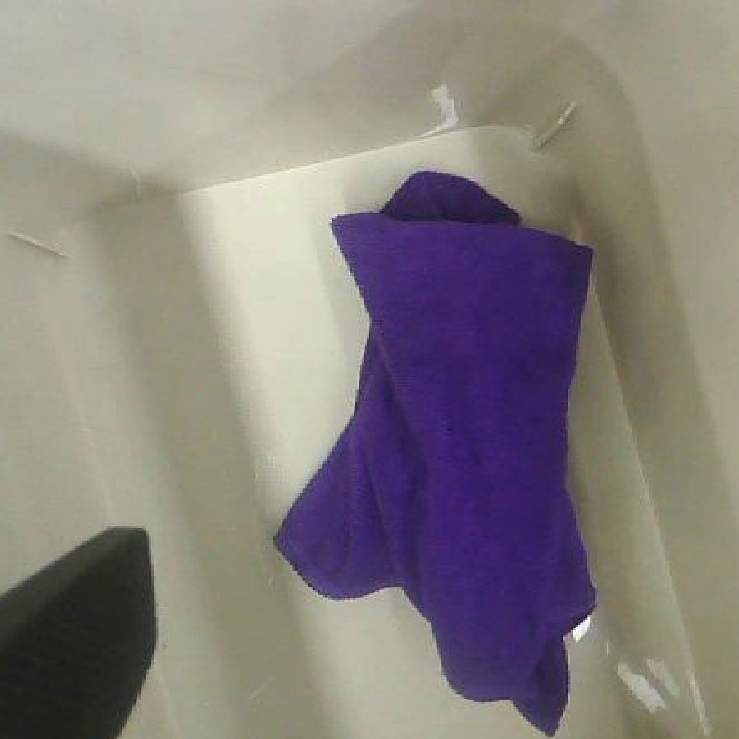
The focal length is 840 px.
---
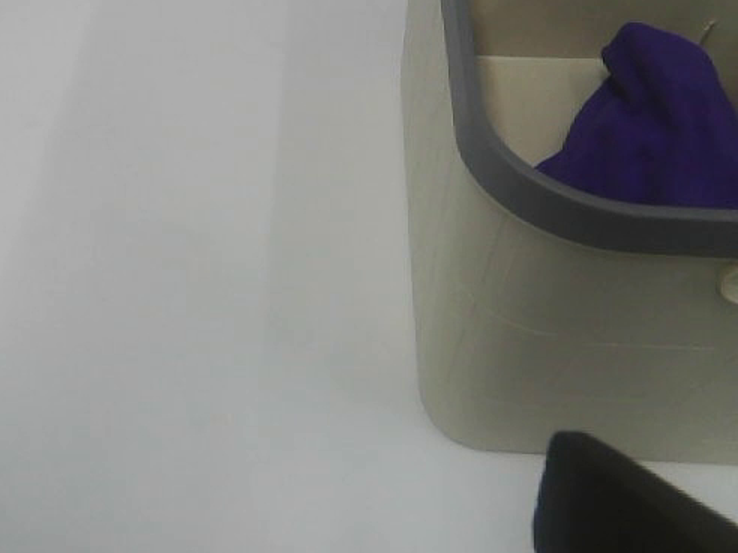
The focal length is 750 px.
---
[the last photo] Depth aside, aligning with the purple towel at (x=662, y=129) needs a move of 24.1 cm right and 0.4 cm up.
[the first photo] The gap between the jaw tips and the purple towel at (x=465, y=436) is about 16.2 cm.
